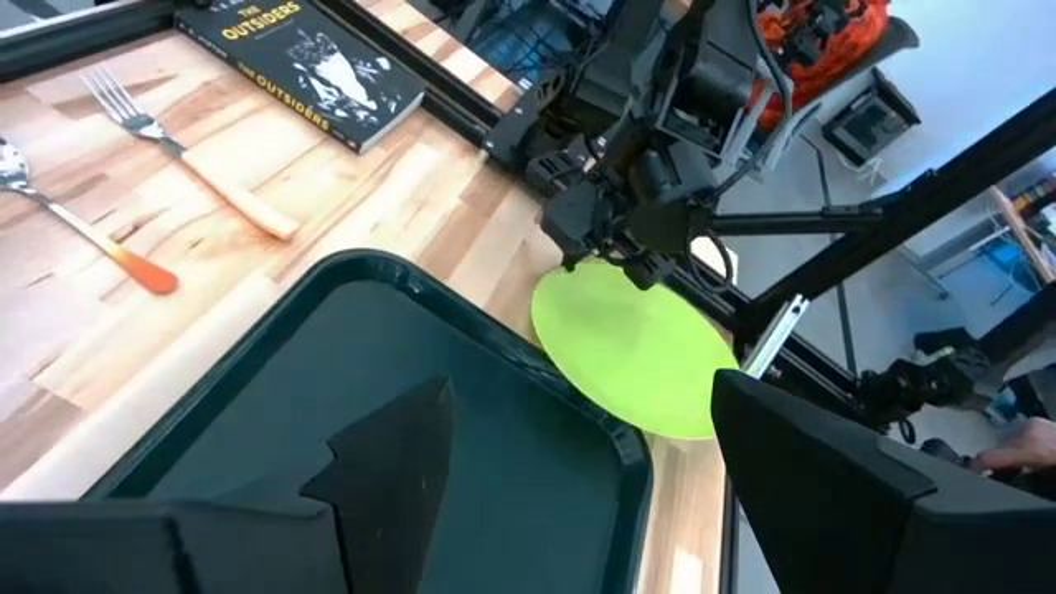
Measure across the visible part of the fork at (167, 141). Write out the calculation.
Real span ≈ 21.6 cm
Edge pixels: (83, 73), (288, 239)
Span in pixels = √((288 − 83)² + (239 − 73)²) = 264 px
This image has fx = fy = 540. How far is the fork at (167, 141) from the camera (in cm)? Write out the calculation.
Depth = focal length × real span ÷ span in pixels = 540 × 21.6 ÷ 264 = 44.2 cm
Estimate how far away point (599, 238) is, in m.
0.498
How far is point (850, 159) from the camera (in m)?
4.740
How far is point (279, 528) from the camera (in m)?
0.048
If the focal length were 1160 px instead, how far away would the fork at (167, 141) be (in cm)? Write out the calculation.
Depth = focal length × real span ÷ span in pixels = 1160 × 21.6 ÷ 264 = 94.9 cm
